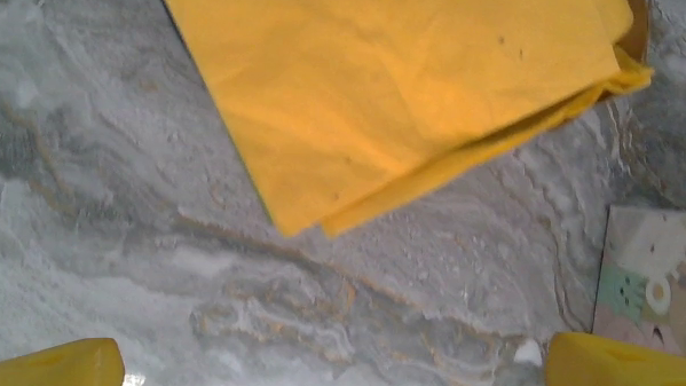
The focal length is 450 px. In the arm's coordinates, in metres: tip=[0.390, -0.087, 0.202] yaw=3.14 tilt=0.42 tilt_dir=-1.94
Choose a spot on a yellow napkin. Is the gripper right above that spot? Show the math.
Yellow napkin: at (377, 54)
Going straight down, the gripper lands at: (284, 234)
Offset right in the picture ~ 0.042 m
Offset up in the picture ~ 0.094 m
Picture right, in the arm's axes = (cos(yaw), sin(yaw)) = (cos(3.14), sin(3.14)) = (-1.000, 0.002)
Picture up, in the arm's axes = (-sin(yaw), cos(yaw)) = (-0.002, -1.000)
Move = offset right * picture right + offset up * picture up = 0.042 * (-1.000, 0.002) + 0.094 * (-0.002, -1.000) = (-0.042, -0.094) m
Target = tip + move = (0.390, -0.087) + (-0.042, -0.094) = (0.348, -0.181) m
Length of the move = sqrt((-0.042)**2 + (-0.094)**2) = 0.103 m
Lined up (within 0.02 m)? 0.103 >= 0.02, so no
